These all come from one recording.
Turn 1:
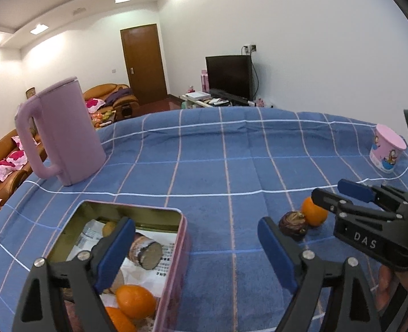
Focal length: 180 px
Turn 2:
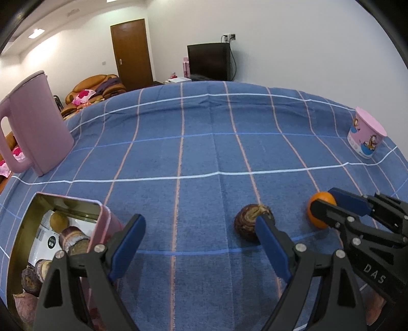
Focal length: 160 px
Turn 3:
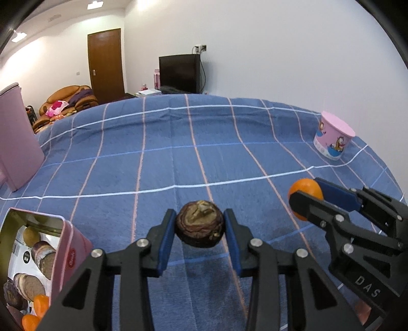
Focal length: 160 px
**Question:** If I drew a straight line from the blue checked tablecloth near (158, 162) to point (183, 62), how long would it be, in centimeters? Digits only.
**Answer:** 157.5

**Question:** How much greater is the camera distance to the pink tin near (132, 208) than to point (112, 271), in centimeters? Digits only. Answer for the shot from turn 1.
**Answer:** 11.5

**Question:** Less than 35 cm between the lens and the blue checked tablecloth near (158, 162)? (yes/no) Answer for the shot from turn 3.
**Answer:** yes

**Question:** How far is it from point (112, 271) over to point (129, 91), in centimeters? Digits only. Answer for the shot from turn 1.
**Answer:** 369.9

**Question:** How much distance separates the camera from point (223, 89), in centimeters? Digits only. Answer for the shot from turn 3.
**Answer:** 129.1

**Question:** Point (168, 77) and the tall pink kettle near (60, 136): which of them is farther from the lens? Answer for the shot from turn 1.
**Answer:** point (168, 77)

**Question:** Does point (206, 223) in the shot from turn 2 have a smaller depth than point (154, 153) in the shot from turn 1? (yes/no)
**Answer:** yes

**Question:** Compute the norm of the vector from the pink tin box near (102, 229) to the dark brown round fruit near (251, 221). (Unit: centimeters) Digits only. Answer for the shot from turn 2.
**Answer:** 12.1

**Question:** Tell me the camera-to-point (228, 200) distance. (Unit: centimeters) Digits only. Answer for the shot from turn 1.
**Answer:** 24.0

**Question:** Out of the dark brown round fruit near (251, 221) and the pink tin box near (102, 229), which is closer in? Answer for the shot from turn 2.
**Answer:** pink tin box

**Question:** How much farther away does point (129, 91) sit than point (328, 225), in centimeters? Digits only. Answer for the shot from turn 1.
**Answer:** 290.8

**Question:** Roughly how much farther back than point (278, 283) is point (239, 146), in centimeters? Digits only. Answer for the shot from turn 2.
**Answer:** 13.0

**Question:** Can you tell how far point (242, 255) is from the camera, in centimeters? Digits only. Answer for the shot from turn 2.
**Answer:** 11.9

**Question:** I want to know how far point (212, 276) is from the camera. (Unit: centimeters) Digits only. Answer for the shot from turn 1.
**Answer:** 15.2

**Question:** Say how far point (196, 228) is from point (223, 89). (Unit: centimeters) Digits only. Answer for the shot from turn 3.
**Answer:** 146.7

